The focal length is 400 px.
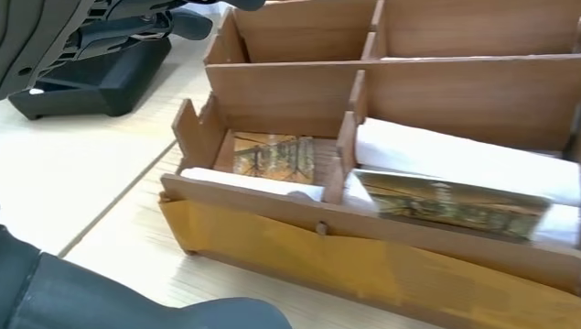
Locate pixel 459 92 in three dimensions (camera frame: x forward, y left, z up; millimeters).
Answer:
(204, -84, 36)

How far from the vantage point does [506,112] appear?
0.671 feet

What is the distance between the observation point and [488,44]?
224 millimetres

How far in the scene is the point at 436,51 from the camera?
234 millimetres

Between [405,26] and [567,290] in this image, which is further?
[405,26]

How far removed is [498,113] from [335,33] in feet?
0.34

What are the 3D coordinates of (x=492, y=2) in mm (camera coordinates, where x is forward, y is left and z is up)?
(207, -103, 83)

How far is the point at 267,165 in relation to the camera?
253mm

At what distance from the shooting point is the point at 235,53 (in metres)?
0.26

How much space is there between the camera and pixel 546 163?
18.7 cm

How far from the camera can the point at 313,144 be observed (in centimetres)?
25.2

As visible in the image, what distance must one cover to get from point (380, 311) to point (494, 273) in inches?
2.69

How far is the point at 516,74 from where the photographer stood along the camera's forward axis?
19.0 cm

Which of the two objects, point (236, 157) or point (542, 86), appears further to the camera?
point (236, 157)

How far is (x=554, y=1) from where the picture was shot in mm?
199

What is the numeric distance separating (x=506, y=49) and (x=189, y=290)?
0.23m

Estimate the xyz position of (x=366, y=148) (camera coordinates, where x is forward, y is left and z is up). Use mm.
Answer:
(210, -39, 8)

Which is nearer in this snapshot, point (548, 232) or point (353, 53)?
point (548, 232)

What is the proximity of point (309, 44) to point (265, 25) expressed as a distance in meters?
0.03

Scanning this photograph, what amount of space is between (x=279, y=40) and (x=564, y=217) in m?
0.18

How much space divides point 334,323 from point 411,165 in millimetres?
92
